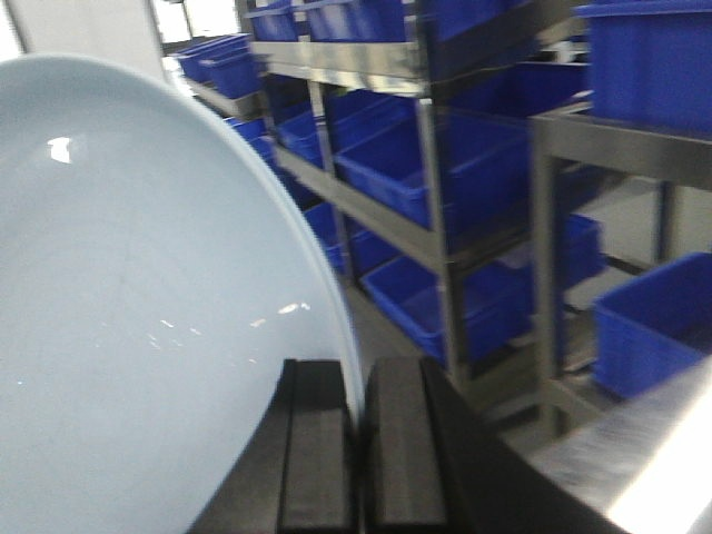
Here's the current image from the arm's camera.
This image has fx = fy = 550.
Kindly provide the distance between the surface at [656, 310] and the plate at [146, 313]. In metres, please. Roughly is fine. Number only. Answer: 1.12
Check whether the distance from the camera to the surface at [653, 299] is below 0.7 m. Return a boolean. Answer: False
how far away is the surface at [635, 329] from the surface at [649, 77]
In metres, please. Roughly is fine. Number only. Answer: 0.43
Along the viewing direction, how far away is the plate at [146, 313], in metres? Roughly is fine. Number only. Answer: 0.15
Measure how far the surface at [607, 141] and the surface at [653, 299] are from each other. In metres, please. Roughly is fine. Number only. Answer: 0.44
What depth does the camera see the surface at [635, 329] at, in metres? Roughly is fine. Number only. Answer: 0.95
